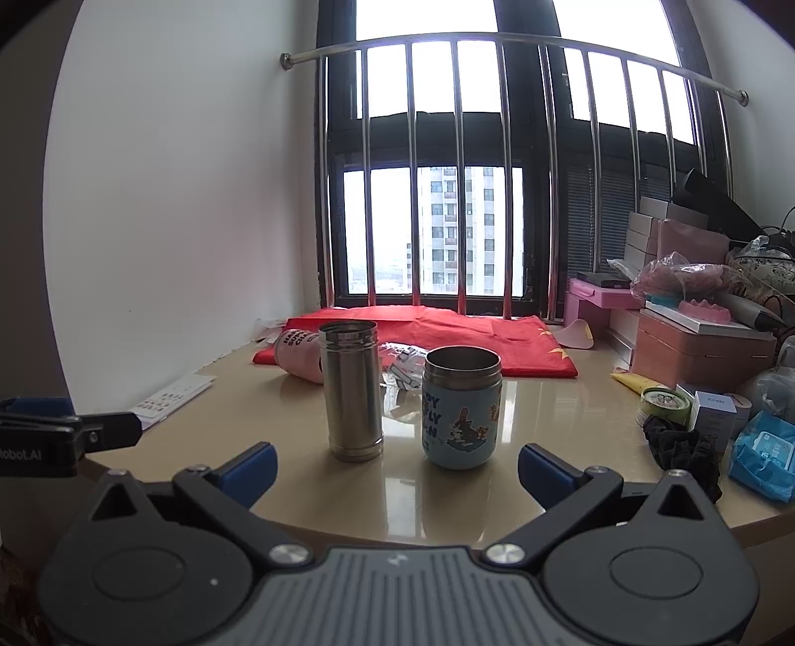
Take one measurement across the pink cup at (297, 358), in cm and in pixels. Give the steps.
Actual size ≈ 8.5 cm
Edge pixels: (294, 329), (299, 377)
Size in pixels = sqrt((299 - 294)^2 + (377 - 329)^2) = 48 px
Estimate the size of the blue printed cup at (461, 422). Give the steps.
Actual size ≈ 13.2 cm
Edge pixels: (461, 469), (462, 346)
Size in pixels = sqrt((462 - 461)^2 + (469 - 346)^2) = 123 px
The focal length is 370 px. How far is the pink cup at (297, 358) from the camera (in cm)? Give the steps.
Depth = focal length * actual size / size in pixels = 370 * 8.5 / 48 = 65.5 cm
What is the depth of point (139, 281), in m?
0.52
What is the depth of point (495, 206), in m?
0.96
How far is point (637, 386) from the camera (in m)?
0.53
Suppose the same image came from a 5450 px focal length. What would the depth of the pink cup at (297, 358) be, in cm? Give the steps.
Depth = focal length * actual size / size in pixels = 5450 * 8.5 / 48 = 965.1 cm
